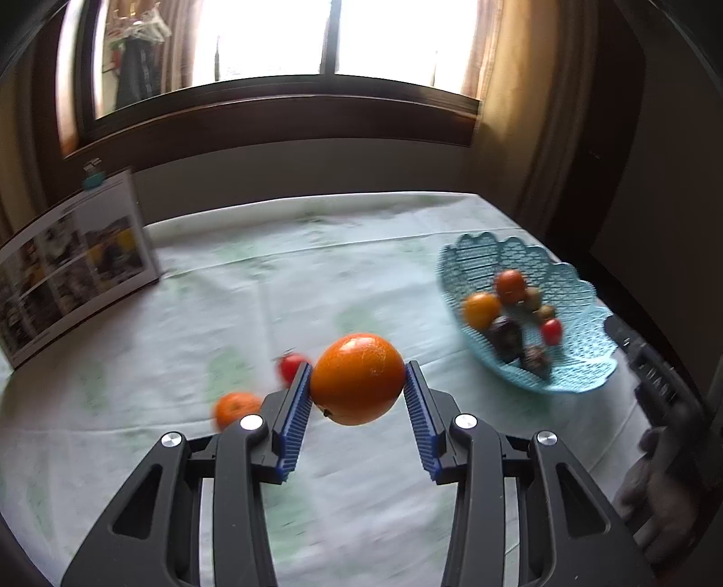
Query: How far from the camera would you say point (307, 211) is?
A: 15 inches
B: 8 inches
C: 11 inches
Result: A
Query: Which lies at the greater depth: the smaller orange near (235, 409) or the blue basket near (574, 366)?
A: the smaller orange
B: the blue basket
Result: B
Query: distance from camera to point (439, 347)?
A: 5 inches
B: 1 inch
C: 2 inches
D: 10 inches
Result: D
Query: What is the direct line distance between the smaller orange near (235, 409) and the blue basket near (574, 366)?
A: 12 inches
B: 8 inches
Result: A
Query: What distance separates point (177, 283) from the camera?
A: 38 inches
B: 11 inches
C: 20 inches
Result: B
Query: From where the camera stands, is point (341, 502) or point (225, 97) closer?
A: point (341, 502)
B: point (225, 97)
Result: A
Query: Please estimate how far point (132, 389) lies from point (211, 423).
A: 6 inches
B: 11 inches
C: 4 inches
Result: C
